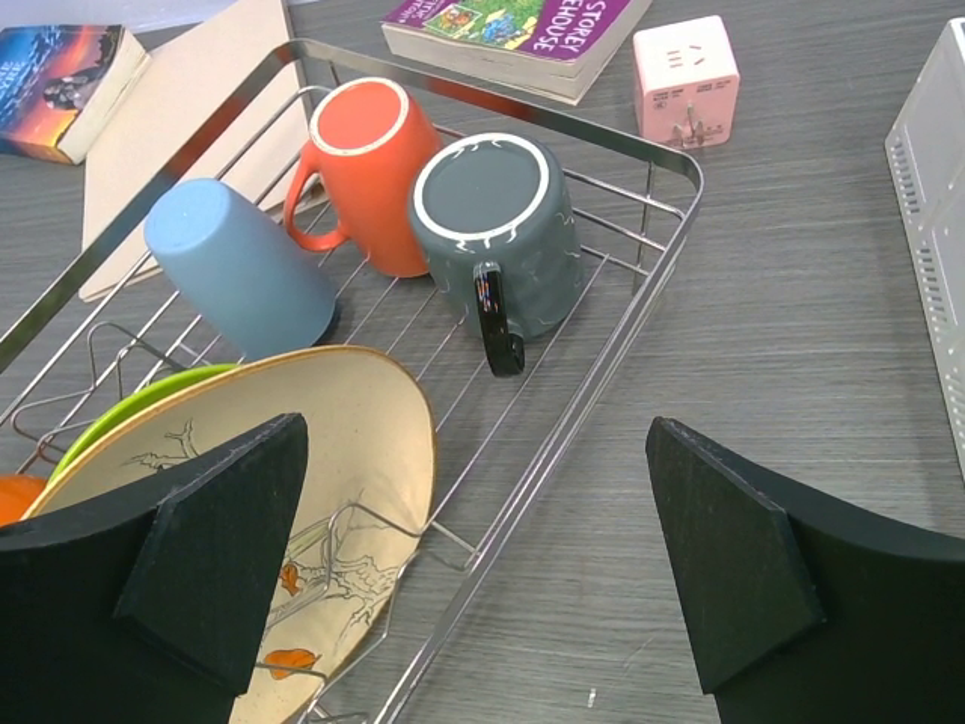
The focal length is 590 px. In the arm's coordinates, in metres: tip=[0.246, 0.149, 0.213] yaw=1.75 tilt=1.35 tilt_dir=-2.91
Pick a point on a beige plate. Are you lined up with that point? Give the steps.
Beige plate: at (364, 406)
Going straight down, the gripper lands at: (571, 556)
Offset right in the picture ≈ -0.072 m
Offset up in the picture ≈ 0.046 m
Picture right, in the arm's axes = (cos(yaw), sin(yaw)) = (cos(1.75), sin(1.75)) = (-0.178, 0.984)
Picture up, in the arm's axes = (-sin(yaw), cos(yaw)) = (-0.984, -0.178)
Move = offset right × picture right + offset up × picture up = -0.072 × (-0.178, 0.984) + 0.046 × (-0.984, -0.178) = (-0.032, -0.079) m
Target = tip + move = (0.246, 0.149) + (-0.032, -0.079) = (0.214, 0.070) m
Distance to move = √((-0.032)² + (-0.079)²) = 0.085 m
Lined up (within 0.02 m)? 0.085 ≥ 0.02, so no
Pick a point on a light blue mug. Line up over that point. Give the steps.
Light blue mug: at (249, 279)
Going straight down, the gripper lands at: (571, 556)
Offset right in the picture ≈ -0.156 m
Offset up in the picture ≈ 0.136 m
Picture right, in the arm's axes = (cos(yaw), sin(yaw)) = (cos(1.75), sin(1.75)) = (-0.178, 0.984)
Picture up, in the arm's axes = (-sin(yaw), cos(yaw)) = (-0.984, -0.178)
Move = offset right × picture right + offset up × picture up = -0.156 × (-0.178, 0.984) + 0.136 × (-0.984, -0.178) = (-0.106, -0.178) m
Target = tip + move = (0.246, 0.149) + (-0.106, -0.178) = (0.140, -0.029) m
Distance to move = √((-0.106)² + (-0.178)²) = 0.207 m
Lined up before moving (within 0.02 m)? 0.207 ≥ 0.02, so no
